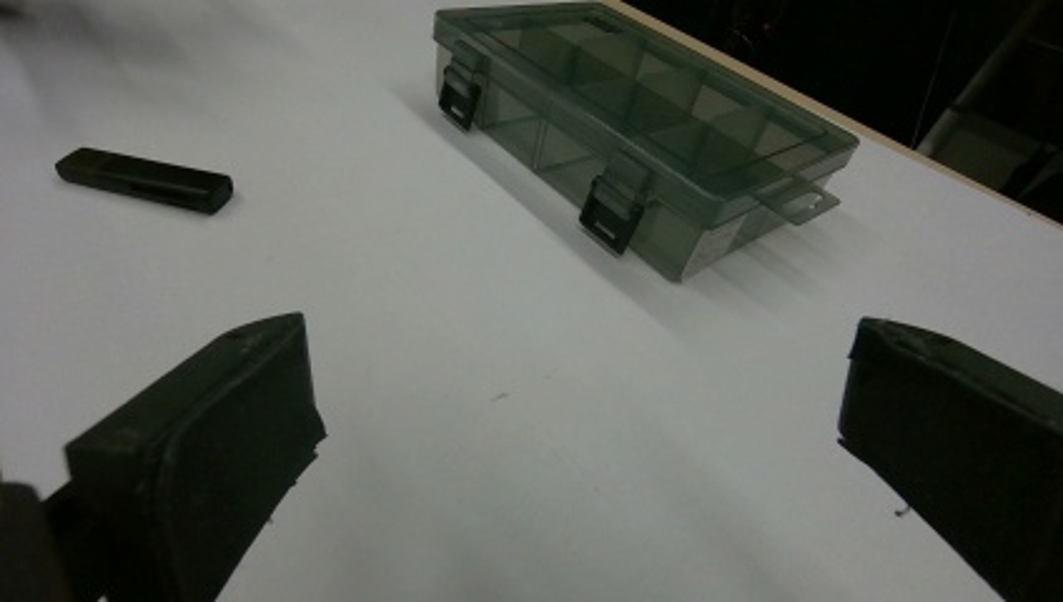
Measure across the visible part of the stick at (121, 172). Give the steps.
Physical size ≈ 6.4 cm
Edges: (62, 159), (228, 197)
Size in the image = √((228 − 62)² + (197 − 159)²) = 170 px
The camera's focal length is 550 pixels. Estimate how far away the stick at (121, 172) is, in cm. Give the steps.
Depth = focal length × physical size / size in the image = 550 × 6.4 / 170 = 20.7 cm
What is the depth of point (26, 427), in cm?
14.4
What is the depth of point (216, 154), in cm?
24.3
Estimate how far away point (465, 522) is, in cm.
14.8
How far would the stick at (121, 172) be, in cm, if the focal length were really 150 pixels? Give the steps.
Depth = focal length × physical size / size in the image = 150 × 6.4 / 170 = 5.6 cm
